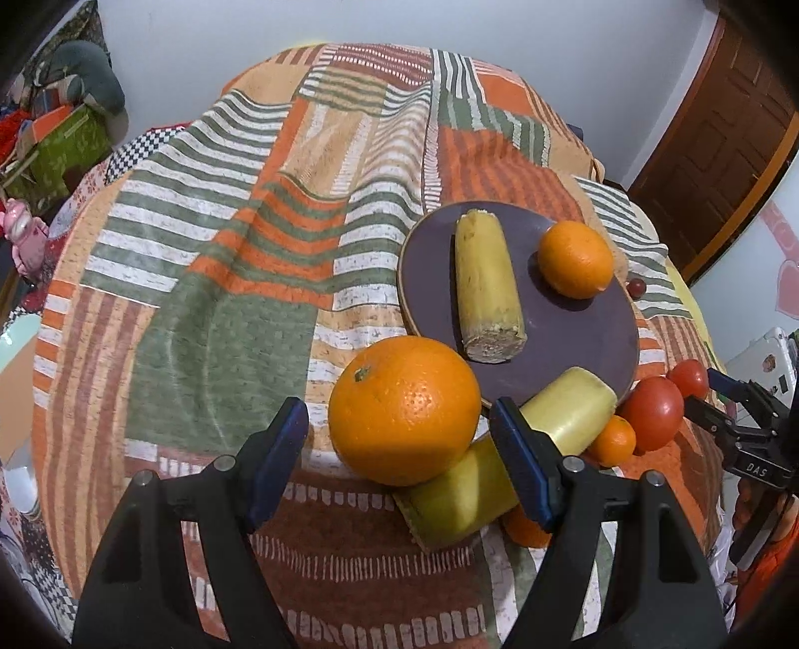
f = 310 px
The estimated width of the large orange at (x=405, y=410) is 6 cm.
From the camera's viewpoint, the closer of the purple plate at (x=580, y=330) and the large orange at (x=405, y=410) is the large orange.
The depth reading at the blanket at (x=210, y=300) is 16 cm.
